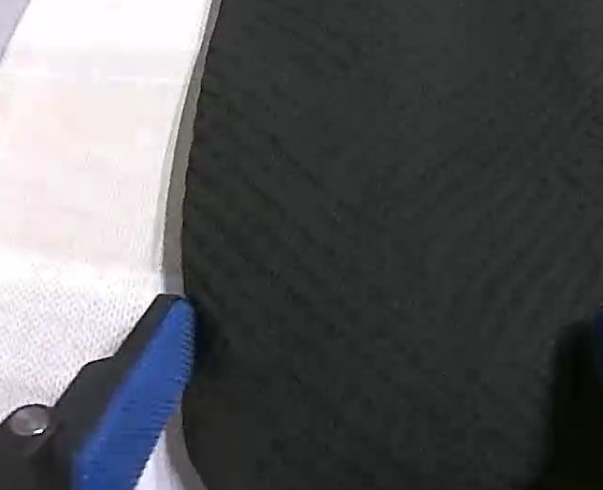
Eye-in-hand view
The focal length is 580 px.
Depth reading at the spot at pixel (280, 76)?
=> Approximately 5.8 inches.
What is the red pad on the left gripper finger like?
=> It's blue, not red, and ridged.
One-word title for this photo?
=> Closeup
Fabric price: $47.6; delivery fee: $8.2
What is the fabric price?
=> The fabric price is $47.6.
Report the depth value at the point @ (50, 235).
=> Approximately 6.1 inches.
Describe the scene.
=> A dark, faintly textured surface with a thin grey edge fills most of the view, with a pale woven-looking surface to its left. A gripper finger with a blue ridged pad reaches in at the lower left, and part of another dark finger shows at the right edge.
